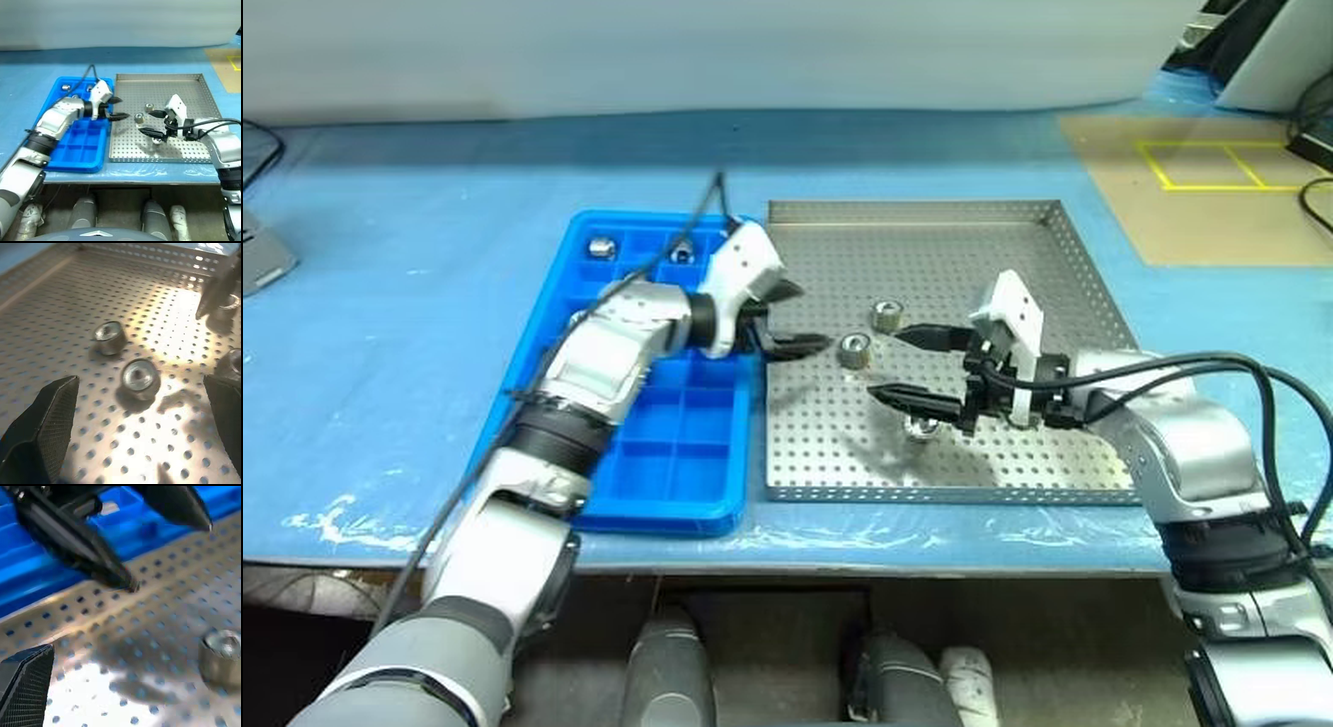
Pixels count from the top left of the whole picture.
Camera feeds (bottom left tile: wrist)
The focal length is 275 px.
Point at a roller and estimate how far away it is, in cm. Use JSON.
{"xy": [224, 657], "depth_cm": 16.7}
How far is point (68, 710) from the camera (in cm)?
18.8
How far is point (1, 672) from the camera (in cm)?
7.3
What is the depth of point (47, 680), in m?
0.093
